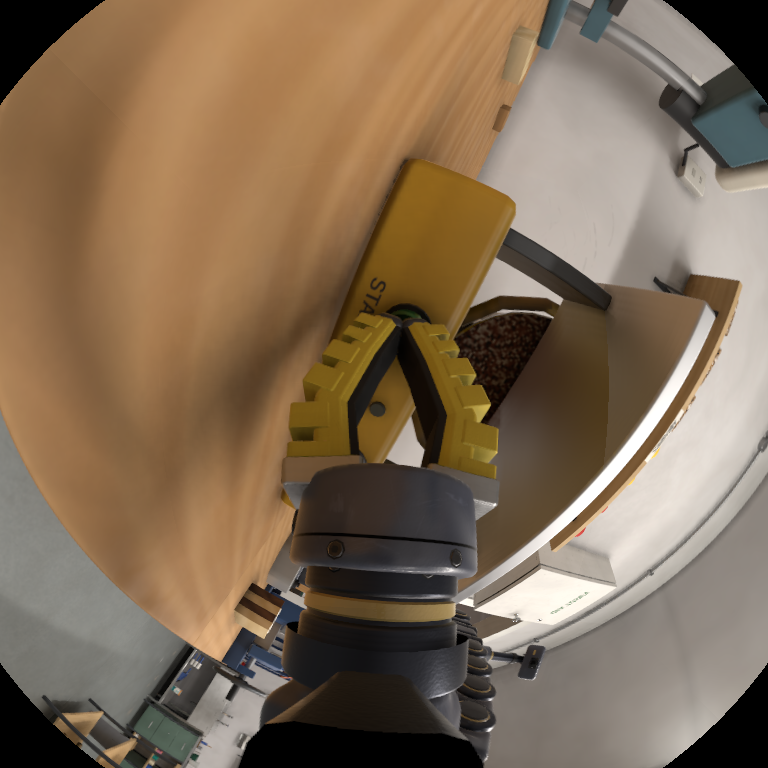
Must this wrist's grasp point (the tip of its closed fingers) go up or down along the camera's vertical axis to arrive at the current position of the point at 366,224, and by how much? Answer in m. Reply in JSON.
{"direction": "up", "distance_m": 0.067}

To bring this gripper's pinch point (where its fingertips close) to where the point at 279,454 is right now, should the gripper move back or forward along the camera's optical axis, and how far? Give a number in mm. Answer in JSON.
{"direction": "forward", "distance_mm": 59}

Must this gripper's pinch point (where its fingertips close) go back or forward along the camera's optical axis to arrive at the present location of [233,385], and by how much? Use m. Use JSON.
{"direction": "back", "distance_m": 0.032}

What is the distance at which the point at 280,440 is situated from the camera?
170 mm

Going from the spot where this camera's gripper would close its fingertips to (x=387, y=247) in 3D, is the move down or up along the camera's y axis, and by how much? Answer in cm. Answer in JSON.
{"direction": "up", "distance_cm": 5.7}

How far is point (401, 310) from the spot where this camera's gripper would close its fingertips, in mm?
29

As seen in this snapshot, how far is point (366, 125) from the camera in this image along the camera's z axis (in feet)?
0.23

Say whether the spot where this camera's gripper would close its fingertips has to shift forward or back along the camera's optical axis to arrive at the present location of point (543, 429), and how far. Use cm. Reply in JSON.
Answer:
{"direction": "forward", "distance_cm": 4.4}

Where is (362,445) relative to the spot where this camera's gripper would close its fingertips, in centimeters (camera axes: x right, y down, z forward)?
(-2.0, 5.2, 6.1)

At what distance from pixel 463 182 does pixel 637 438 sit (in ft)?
0.47

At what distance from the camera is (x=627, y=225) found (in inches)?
16.48

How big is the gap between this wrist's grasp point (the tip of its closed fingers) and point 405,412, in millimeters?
55

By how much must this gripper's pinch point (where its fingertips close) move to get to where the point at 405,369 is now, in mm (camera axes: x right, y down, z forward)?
(3, 6, 2)

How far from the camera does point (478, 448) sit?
0.08m

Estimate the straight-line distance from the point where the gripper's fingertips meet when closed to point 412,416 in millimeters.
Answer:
193

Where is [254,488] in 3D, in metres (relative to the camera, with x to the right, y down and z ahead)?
(-0.081, 0.066, 0.159)

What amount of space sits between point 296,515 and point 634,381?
5.78 inches

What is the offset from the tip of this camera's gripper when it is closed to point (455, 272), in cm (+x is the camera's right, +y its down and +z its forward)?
(2.9, -4.3, 0.9)

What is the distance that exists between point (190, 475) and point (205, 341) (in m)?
0.05

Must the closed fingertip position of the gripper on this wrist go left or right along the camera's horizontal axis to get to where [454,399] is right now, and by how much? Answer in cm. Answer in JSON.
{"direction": "right", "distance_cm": 1.8}
